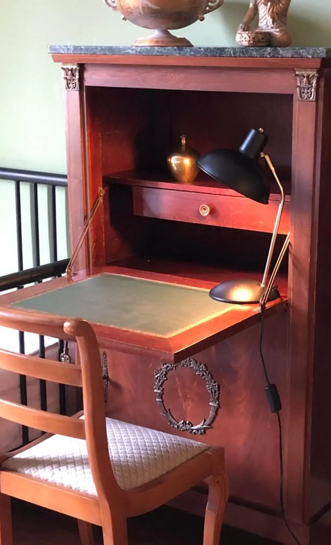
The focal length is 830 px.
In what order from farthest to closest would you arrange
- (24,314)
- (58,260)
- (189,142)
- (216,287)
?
1. (58,260)
2. (189,142)
3. (216,287)
4. (24,314)

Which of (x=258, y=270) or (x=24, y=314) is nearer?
(x=24, y=314)

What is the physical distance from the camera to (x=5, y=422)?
7.42 feet

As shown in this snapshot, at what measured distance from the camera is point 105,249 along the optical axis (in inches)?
88.2

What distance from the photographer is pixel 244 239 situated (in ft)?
7.48

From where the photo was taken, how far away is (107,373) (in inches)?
88.6

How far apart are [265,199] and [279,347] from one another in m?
0.39

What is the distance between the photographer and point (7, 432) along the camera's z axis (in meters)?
2.27

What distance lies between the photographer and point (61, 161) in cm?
271

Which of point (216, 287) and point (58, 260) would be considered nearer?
point (216, 287)

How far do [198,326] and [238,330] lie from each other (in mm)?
94

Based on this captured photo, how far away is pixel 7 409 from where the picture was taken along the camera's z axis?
5.57 feet

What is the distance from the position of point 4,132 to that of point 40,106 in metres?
0.19

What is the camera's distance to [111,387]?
88.6 inches

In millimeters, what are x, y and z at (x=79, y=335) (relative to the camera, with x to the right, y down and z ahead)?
(-153, 113, 1472)

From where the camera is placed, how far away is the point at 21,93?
9.05 feet

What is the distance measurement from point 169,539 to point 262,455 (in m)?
0.43

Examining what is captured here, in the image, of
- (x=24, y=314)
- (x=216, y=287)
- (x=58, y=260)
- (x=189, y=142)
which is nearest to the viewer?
(x=24, y=314)

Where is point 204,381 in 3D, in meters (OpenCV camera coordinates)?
(0.10, 0.27, 2.08)

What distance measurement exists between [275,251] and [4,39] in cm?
121

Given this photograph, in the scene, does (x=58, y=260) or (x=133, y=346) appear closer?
(x=133, y=346)

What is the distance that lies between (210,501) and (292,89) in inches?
37.0

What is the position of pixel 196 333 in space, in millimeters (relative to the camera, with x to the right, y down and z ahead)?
(62, 121, 1653)
